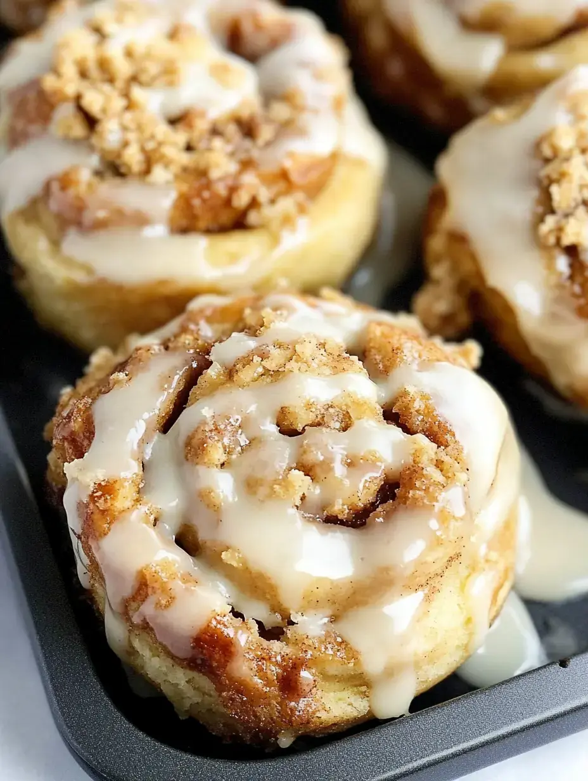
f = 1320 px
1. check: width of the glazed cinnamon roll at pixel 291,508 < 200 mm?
Yes
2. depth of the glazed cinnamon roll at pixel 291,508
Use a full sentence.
From the lens, the glazed cinnamon roll at pixel 291,508 is about 229 mm away.
